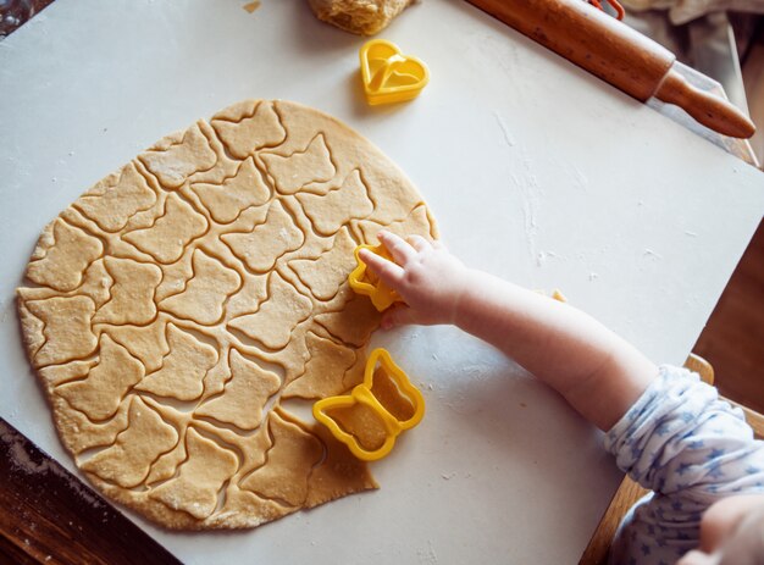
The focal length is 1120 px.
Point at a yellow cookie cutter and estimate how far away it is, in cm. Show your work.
Location: (374, 405)
Edges: (338, 439), (407, 376)
Size in pixels = sqrt((407 - 338)^2 + (439 - 376)^2) = 93 px
Actual size: about 6.3 cm
Distance from the camera = focal length * actual size / size in pixels = 1120 * 6.3 / 93 = 75.9 cm
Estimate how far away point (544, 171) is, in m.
0.851
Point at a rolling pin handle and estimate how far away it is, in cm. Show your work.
Location: (704, 106)
Edges: (662, 82), (753, 133)
Size in pixels = sqrt((753 - 662)^2 + (133 - 82)^2) = 104 px
Actual size: about 8.1 cm
Distance from the camera = focal length * actual size / size in pixels = 1120 * 8.1 / 104 = 87.2 cm
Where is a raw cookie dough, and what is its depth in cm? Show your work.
Location: (215, 313)
Edges: (134, 507), (303, 107)
Size in pixels = sqrt((303 - 134)^2 + (507 - 107)^2) = 434 px
Actual size: about 30.5 cm
Distance from the camera = focal length * actual size / size in pixels = 1120 * 30.5 / 434 = 78.7 cm
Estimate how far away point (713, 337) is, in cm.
112.2
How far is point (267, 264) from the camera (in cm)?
80.2
